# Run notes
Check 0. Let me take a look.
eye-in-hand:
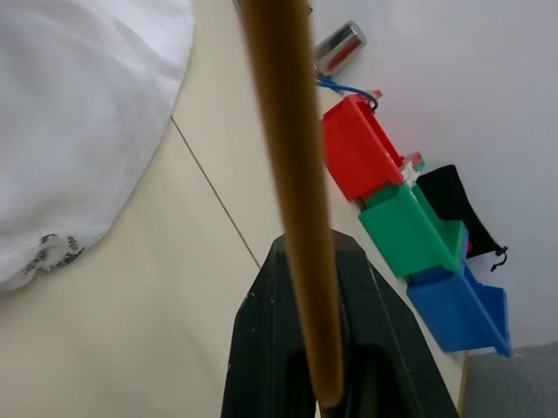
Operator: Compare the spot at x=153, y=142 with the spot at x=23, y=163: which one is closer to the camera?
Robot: The spot at x=23, y=163
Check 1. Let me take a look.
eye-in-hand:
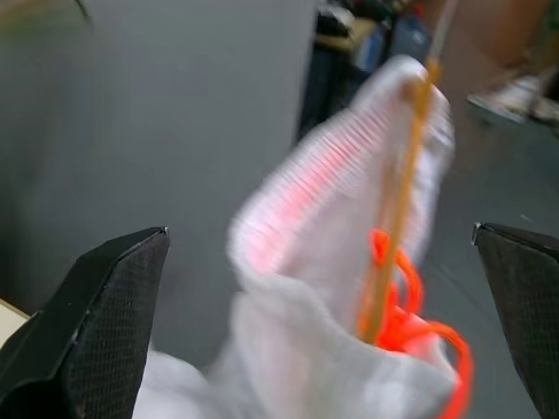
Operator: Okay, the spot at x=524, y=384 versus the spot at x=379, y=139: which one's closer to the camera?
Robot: The spot at x=524, y=384
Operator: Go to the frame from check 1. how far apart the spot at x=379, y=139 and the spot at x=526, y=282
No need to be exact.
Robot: 5 in
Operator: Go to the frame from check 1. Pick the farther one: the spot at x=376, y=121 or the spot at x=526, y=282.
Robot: The spot at x=376, y=121
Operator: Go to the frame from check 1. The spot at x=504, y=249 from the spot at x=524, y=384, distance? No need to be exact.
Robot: 1 in
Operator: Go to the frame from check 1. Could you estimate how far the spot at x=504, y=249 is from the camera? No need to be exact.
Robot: 4 in
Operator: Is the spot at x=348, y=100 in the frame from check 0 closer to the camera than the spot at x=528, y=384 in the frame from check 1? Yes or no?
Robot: No
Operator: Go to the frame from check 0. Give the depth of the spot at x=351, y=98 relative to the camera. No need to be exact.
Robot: 16 in
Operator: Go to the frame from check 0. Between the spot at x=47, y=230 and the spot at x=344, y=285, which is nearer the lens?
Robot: The spot at x=344, y=285
